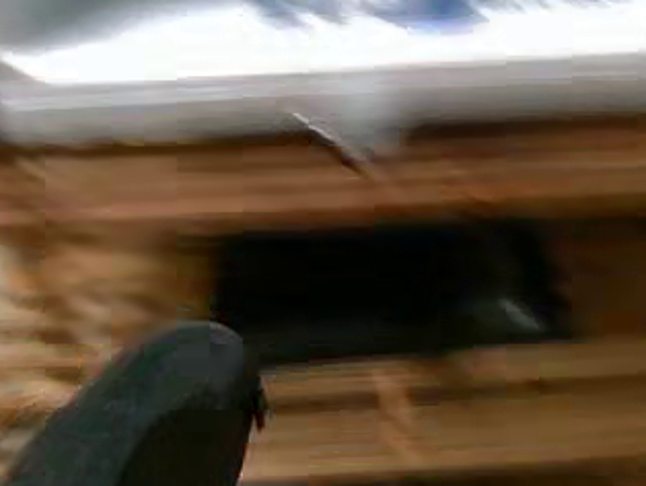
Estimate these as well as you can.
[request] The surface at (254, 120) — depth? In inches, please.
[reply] That's 17.4 inches.
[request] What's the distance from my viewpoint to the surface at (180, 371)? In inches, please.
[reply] It's 3.3 inches away.
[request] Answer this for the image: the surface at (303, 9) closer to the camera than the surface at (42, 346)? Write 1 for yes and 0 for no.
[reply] 1
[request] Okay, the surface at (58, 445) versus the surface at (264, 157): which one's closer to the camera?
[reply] The surface at (58, 445) is nearer.
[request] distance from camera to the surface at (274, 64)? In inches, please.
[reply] 17.1 inches or so.
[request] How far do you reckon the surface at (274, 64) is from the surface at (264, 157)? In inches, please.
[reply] Estimated: 1.8 inches.
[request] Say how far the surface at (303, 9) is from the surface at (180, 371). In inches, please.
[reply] Roughly 15.9 inches in a straight line.
